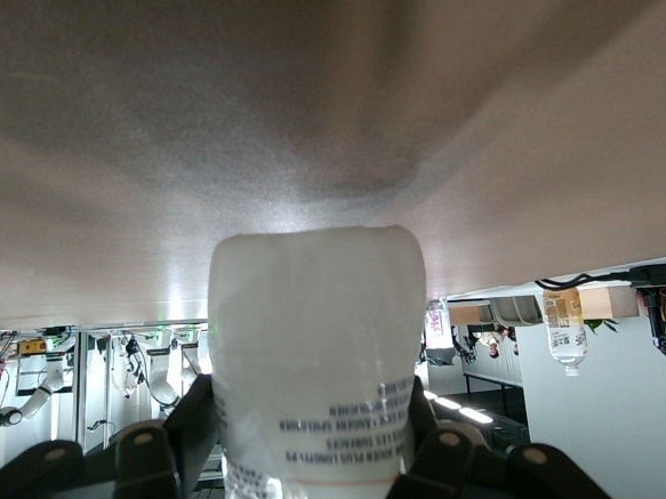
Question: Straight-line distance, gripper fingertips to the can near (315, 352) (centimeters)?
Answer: 5.1 cm

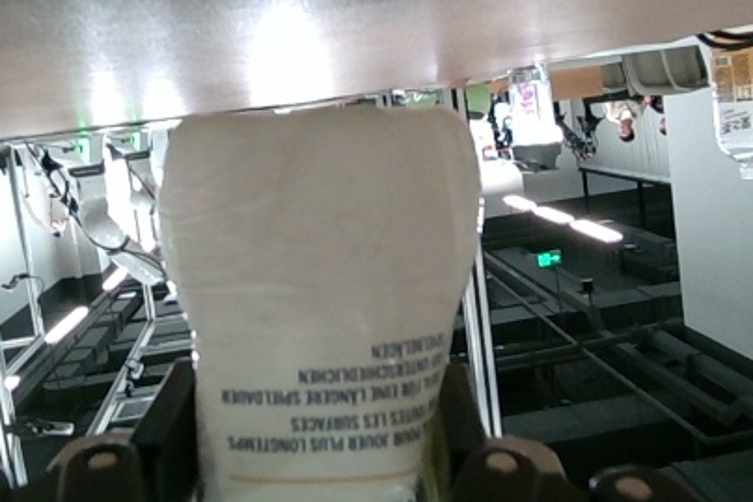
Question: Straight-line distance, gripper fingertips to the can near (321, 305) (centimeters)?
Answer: 5.4 cm

